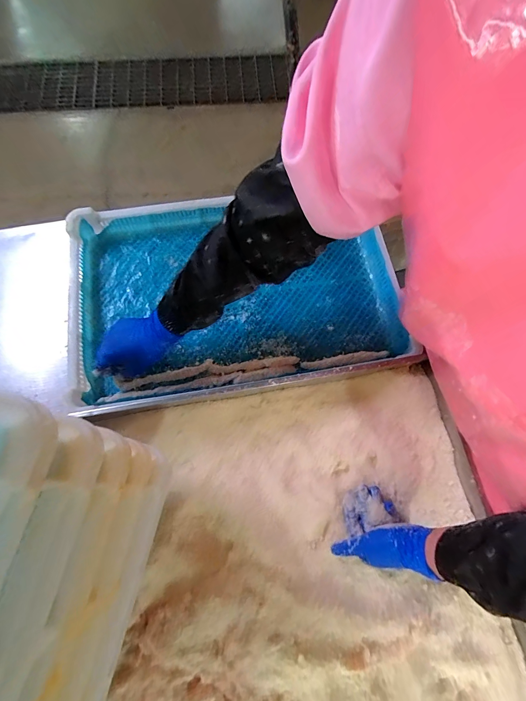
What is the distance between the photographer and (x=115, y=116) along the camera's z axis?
5.877 ft

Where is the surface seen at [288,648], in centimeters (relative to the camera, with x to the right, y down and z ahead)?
(3.4, 38.8, 42.0)

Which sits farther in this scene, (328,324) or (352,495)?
(328,324)

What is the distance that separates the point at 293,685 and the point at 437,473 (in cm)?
34.0

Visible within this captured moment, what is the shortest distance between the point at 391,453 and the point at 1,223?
199.0cm

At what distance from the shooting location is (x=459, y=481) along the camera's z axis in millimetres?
486

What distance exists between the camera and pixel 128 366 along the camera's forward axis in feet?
1.783

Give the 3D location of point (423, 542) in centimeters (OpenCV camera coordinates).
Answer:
(19.8, 23.6, 39.8)

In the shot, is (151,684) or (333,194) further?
(151,684)

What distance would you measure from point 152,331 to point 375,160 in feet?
1.219

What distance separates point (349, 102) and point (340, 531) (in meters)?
0.518

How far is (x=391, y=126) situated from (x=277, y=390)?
39.5cm

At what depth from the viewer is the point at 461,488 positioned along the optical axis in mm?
484

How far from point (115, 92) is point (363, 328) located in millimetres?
2097

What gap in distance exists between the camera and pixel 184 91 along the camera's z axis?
1.984 metres

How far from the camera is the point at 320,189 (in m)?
0.271

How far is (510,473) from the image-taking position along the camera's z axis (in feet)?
1.094

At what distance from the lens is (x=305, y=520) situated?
1.605 ft

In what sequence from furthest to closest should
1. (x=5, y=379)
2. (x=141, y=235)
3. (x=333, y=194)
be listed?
(x=141, y=235)
(x=5, y=379)
(x=333, y=194)

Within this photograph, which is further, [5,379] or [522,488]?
[5,379]

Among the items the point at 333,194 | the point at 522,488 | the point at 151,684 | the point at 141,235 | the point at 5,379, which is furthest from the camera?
the point at 141,235

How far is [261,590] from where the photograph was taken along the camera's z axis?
44.6cm

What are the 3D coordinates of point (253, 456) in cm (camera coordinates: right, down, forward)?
(-1.6, 17.3, 52.7)
